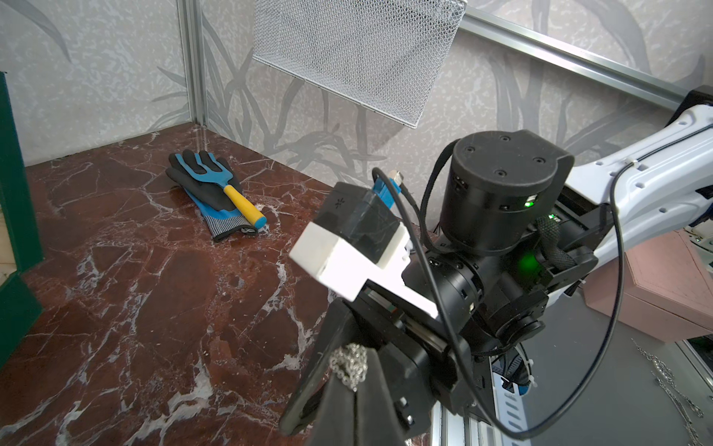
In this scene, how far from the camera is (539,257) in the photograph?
0.20 meters

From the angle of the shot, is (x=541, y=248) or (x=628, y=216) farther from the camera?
(x=628, y=216)

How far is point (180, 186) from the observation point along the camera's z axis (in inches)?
18.80

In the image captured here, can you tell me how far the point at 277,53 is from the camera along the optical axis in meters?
0.55

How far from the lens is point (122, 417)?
0.23 metres

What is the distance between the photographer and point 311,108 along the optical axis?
0.63m

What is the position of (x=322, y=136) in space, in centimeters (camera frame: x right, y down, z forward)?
(-8.7, -20.6, 65.3)

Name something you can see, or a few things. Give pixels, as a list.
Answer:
- jewelry chain (348,365)

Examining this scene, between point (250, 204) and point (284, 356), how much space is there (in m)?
0.25

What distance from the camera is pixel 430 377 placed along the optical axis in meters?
0.15

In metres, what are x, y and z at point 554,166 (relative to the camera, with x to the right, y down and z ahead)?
(0.114, -0.030, 0.143)

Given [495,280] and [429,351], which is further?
[495,280]

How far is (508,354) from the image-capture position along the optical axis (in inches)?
15.81

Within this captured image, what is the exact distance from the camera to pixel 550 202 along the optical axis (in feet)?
0.54

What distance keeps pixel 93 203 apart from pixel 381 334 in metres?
0.50

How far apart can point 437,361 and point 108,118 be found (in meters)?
0.74

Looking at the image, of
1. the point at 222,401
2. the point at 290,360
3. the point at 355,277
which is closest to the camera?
the point at 355,277

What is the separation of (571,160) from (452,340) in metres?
0.12
